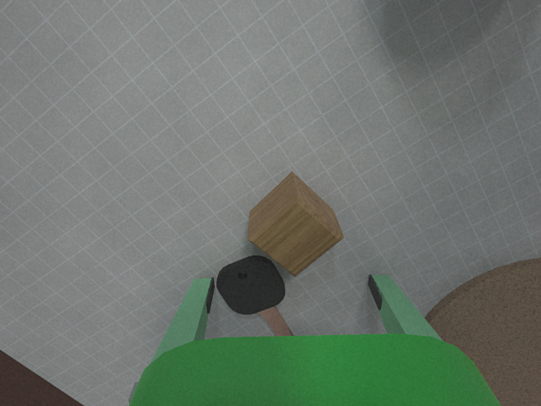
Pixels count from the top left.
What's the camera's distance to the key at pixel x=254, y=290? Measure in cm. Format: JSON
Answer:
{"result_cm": 14.3}
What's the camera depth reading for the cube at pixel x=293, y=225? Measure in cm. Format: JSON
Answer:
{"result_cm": 10.8}
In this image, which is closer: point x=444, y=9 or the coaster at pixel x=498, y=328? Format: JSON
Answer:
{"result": "point x=444, y=9"}
